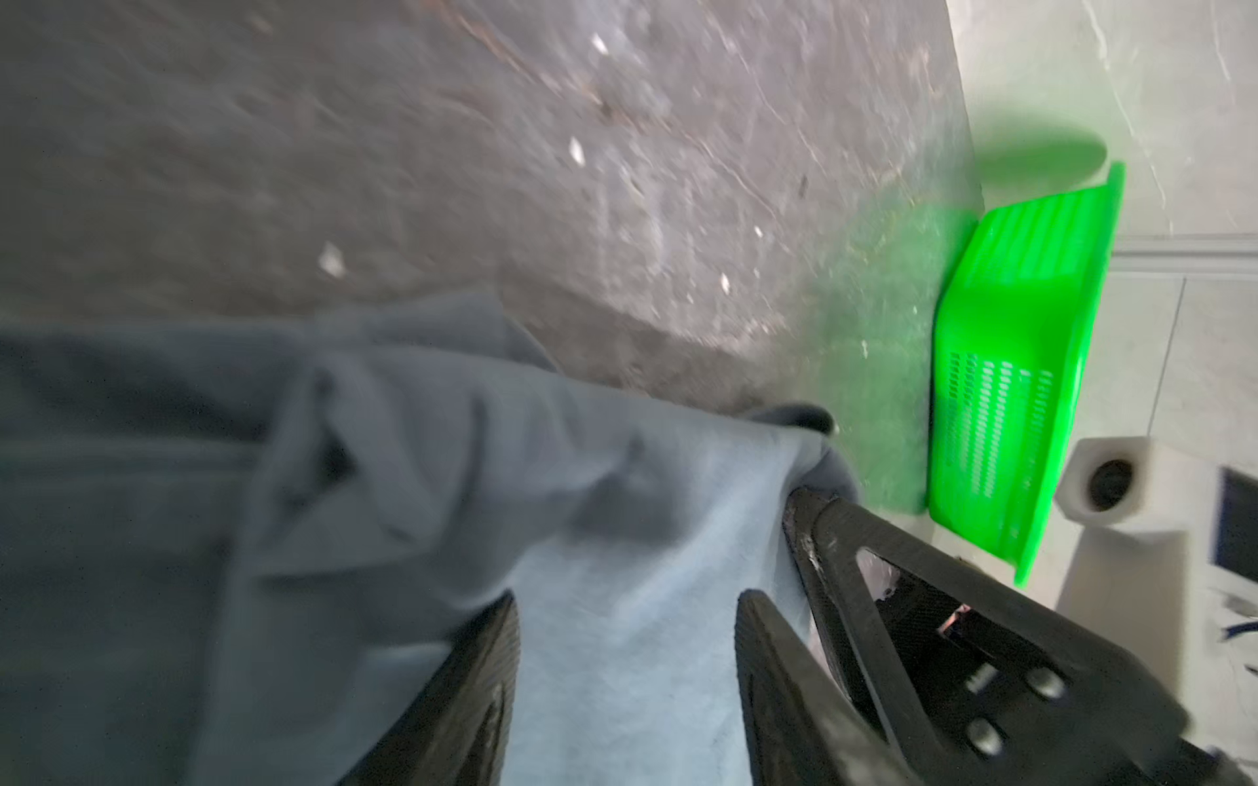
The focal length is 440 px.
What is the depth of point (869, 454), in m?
0.32
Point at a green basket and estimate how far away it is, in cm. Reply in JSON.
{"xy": [1019, 299], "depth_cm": 34.5}
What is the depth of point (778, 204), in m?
0.17
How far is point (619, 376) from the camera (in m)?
0.13
